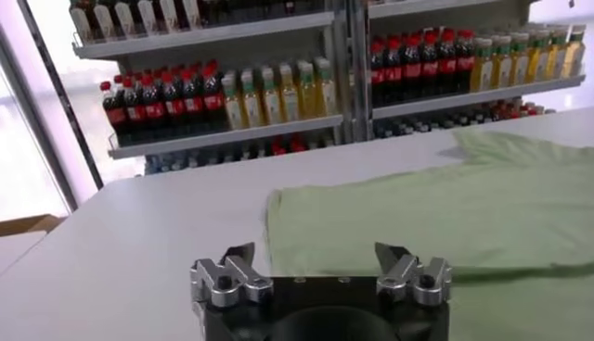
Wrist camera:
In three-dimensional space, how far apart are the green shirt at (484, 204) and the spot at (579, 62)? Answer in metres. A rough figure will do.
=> Roughly 1.25 m
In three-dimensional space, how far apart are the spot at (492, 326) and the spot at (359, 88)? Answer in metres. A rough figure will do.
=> Roughly 0.88 m
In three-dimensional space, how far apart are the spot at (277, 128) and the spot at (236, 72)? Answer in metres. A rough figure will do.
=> Roughly 0.29 m
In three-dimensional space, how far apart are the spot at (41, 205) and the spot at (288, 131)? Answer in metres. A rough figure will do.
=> Roughly 1.75 m
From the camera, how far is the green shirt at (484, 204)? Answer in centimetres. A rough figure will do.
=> Roughly 42 cm
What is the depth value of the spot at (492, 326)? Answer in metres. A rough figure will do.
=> Roughly 0.26 m
